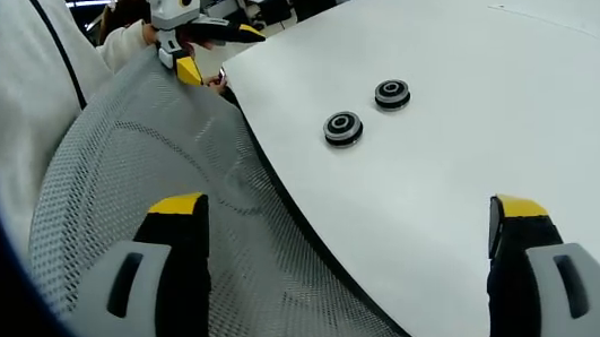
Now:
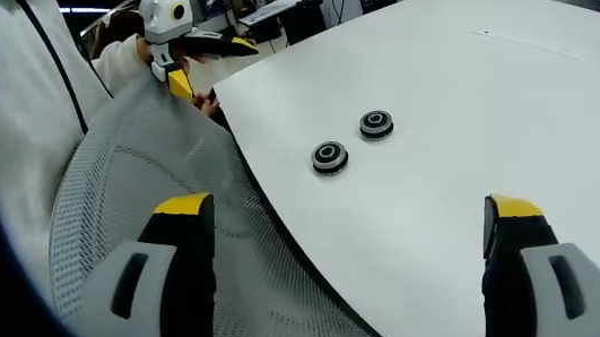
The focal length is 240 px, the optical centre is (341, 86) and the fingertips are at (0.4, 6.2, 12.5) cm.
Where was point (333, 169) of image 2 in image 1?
[346, 140]
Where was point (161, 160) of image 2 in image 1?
[166, 135]
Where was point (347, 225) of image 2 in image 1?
[361, 201]
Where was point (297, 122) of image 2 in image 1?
[308, 97]
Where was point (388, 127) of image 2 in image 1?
[404, 96]
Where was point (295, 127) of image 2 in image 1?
[306, 101]
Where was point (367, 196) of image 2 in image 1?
[380, 170]
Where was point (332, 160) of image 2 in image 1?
[346, 130]
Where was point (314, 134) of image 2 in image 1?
[326, 105]
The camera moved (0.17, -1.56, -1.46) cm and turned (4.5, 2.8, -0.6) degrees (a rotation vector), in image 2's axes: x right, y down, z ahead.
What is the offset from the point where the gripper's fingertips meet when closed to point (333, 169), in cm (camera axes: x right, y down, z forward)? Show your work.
Match in image 1: (346, 140)
Lens distortion: small
Corrected for the turn = (346, 140) rotated by (-4.5, -2.8, 0.6) degrees = (334, 160)
Parallax in y = 160 - 169 = -9 px, too small to triangulate
Depth by eye ≈ 26.4 cm
Right of the camera ≈ -0.9 cm
Down from the camera ≈ 9.4 cm
Offset = (right, down, depth) - fingertips = (-0.9, 9.4, 26.4) - (0.4, 6.2, 12.5) = (-1.3, 3.2, 13.9) cm
If I closed now, would that point be between the fingertips? no
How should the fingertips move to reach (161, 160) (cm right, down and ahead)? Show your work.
Match in image 1: (166, 135)
Lens distortion: too large to triangulate
Depth by eye ≈ 21.3 cm
Right of the camera ≈ -21.2 cm
Down from the camera ≈ 8.6 cm
Offset = (right, down, depth) - fingertips = (-21.2, 8.6, 21.3) - (0.4, 6.2, 12.5) = (-21.6, 2.4, 8.8) cm
If I closed now, would that point be between the fingertips? no
